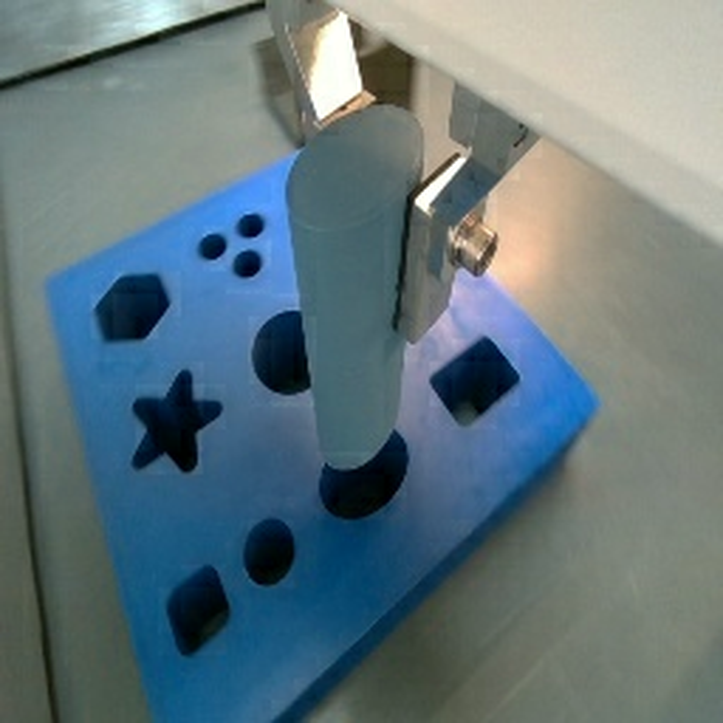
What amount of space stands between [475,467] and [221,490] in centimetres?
12.0

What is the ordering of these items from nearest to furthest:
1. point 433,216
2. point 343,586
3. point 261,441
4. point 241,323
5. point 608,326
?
point 433,216
point 343,586
point 261,441
point 241,323
point 608,326

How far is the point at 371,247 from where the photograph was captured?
0.375 feet

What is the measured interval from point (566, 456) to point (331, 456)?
0.167 metres

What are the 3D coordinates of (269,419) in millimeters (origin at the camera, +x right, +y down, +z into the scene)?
(-42, 21, 222)

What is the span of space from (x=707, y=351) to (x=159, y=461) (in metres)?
0.354

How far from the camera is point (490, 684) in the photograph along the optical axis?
0.213m

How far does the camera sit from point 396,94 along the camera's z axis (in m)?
0.412

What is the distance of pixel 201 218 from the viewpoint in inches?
11.34

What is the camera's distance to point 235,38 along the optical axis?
0.499 m

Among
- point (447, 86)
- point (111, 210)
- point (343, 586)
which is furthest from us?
point (447, 86)

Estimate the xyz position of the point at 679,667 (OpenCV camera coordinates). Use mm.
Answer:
(162, 113, 217)

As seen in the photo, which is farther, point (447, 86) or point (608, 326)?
point (447, 86)

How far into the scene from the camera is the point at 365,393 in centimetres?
15.0

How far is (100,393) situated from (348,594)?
14.9 centimetres

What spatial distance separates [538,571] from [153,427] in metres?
0.214

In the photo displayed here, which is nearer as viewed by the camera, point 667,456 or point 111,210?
point 667,456

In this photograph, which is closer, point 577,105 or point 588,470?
point 577,105

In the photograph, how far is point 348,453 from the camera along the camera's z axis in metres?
0.172

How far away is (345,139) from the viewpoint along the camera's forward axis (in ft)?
0.401

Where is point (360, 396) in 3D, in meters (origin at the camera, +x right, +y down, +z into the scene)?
(0.002, 0.008, 0.151)

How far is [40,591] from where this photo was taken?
0.753 ft
